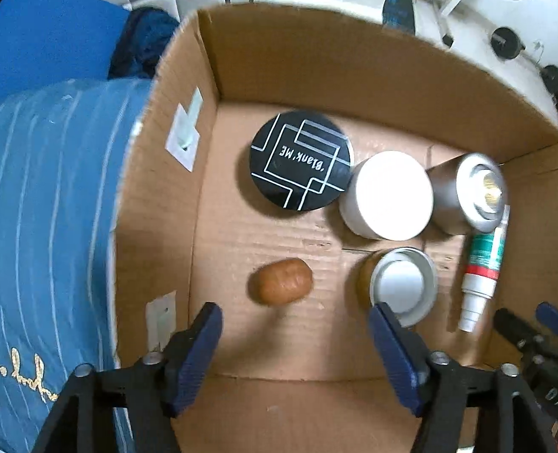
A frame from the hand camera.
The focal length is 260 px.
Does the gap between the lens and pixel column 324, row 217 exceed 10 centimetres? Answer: yep
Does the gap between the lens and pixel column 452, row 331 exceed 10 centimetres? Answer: yep
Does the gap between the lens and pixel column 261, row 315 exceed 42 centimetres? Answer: nope
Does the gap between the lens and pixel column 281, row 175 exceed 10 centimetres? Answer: yep
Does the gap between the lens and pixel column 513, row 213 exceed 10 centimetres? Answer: yep
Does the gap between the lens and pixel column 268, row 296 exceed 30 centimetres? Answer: nope
